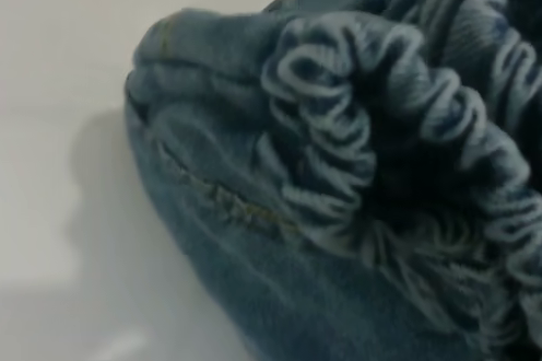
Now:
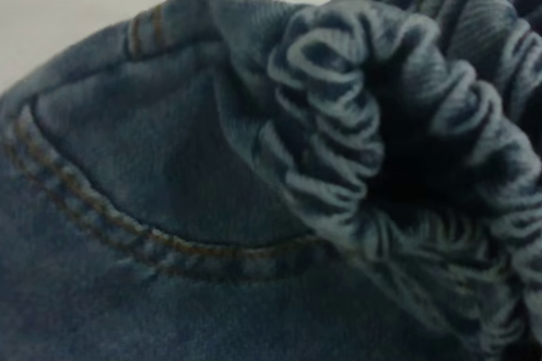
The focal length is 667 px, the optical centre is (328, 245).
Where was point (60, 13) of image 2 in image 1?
out of view
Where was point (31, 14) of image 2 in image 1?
out of view
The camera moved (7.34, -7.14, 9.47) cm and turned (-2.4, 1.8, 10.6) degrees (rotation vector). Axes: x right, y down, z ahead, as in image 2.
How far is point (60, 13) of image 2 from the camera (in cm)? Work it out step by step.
Match in image 1: out of view, so can't triangulate
Estimated depth ≈ 29.0 cm
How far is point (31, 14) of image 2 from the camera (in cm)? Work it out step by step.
Match in image 1: out of view, so can't triangulate
Estimated depth ≈ 28.5 cm
